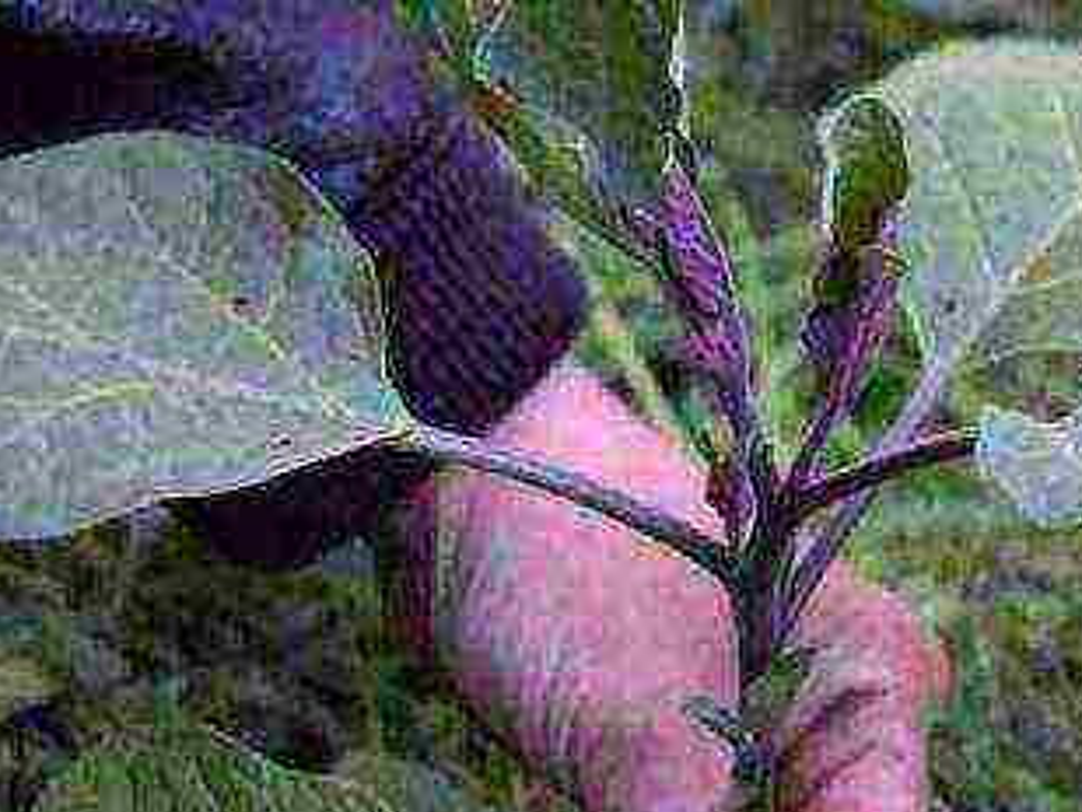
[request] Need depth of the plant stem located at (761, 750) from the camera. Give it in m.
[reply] 0.903 m.
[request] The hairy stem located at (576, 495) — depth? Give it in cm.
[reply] 87.9 cm.
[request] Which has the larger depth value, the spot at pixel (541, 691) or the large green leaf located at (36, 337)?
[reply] The spot at pixel (541, 691).
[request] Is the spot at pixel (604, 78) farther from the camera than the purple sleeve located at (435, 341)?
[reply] No.
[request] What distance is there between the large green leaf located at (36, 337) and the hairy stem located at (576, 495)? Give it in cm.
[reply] 10.6 cm.
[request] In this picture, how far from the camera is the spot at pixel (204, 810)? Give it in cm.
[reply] 90.5 cm.
